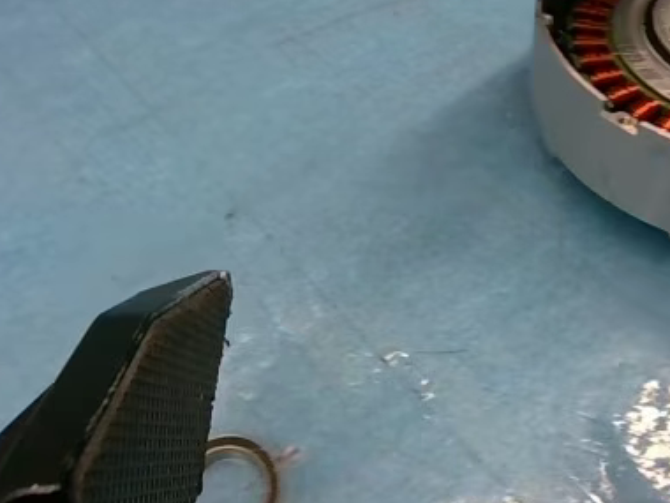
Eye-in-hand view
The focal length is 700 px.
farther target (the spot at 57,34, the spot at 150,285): spot at 57,34
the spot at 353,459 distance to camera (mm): 126
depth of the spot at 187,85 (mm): 193
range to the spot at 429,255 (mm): 148
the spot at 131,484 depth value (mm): 74
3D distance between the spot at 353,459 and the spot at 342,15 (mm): 134
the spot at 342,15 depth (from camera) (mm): 205
